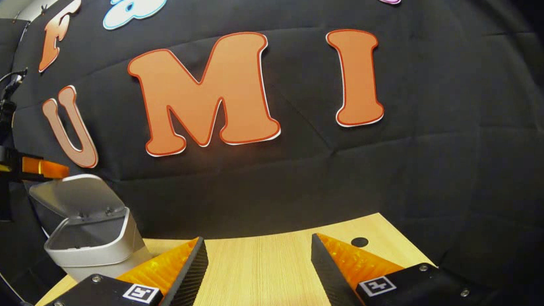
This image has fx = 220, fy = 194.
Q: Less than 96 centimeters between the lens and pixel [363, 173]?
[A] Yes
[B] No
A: [A]
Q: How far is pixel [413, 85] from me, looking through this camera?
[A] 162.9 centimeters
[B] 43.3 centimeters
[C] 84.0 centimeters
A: [B]
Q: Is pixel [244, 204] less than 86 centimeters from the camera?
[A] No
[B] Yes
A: [B]
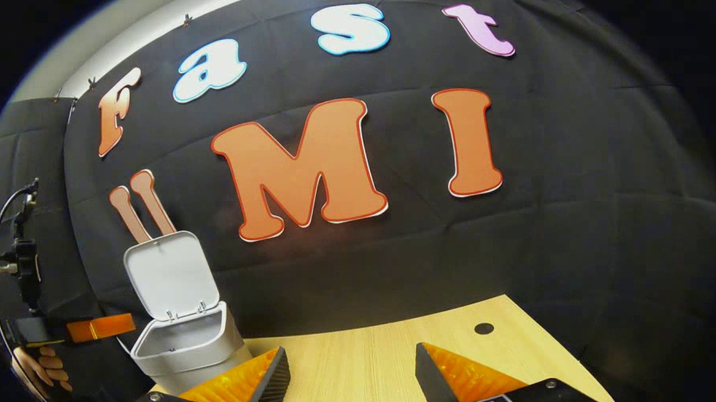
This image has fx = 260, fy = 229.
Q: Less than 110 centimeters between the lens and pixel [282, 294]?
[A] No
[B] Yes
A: [B]
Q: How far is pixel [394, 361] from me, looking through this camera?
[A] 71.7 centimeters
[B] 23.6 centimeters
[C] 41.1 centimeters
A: [C]
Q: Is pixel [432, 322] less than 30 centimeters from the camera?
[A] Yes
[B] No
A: [B]
